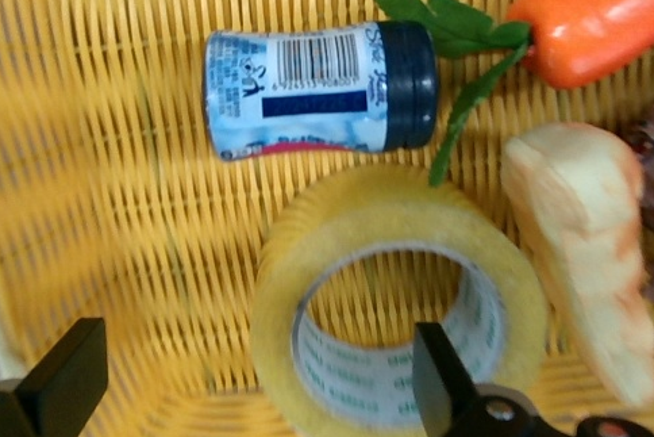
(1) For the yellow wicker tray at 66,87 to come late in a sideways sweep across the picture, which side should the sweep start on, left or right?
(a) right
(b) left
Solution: (a)
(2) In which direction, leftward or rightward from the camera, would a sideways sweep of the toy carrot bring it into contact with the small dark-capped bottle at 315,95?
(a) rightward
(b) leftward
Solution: (b)
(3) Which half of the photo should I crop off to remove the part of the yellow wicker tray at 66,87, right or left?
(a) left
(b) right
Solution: (a)
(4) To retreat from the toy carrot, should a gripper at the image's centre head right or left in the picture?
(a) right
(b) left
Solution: (b)
